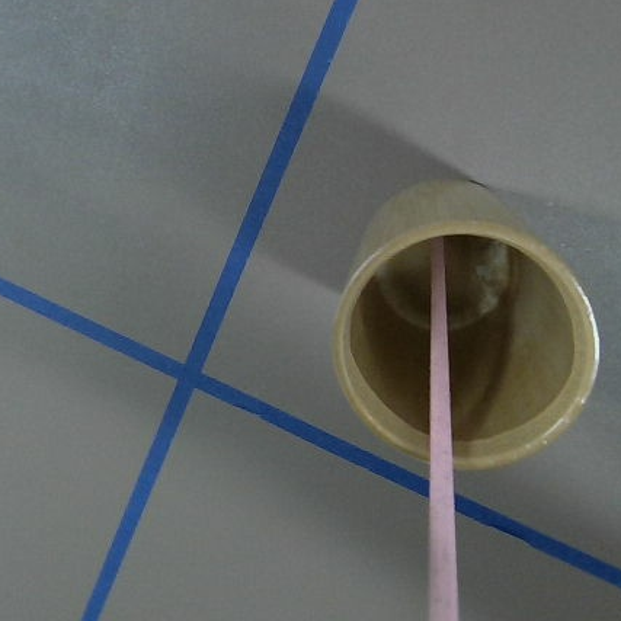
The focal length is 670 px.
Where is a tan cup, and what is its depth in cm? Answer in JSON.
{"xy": [522, 338], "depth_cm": 26.7}
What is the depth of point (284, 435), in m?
0.366
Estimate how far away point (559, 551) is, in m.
0.356
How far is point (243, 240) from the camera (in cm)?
34.2
